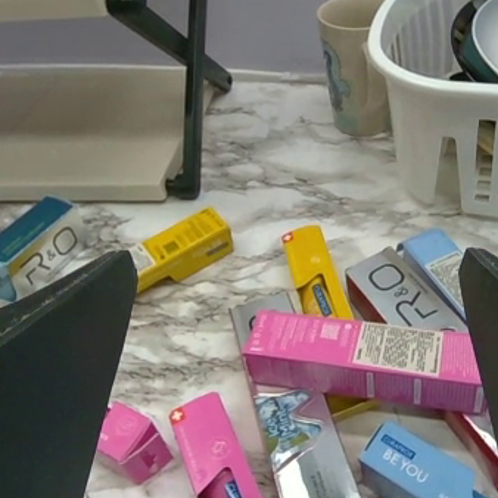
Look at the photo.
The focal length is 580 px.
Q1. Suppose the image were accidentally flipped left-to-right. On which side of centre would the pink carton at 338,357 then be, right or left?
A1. Left.

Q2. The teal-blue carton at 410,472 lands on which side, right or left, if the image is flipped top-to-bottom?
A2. Right.

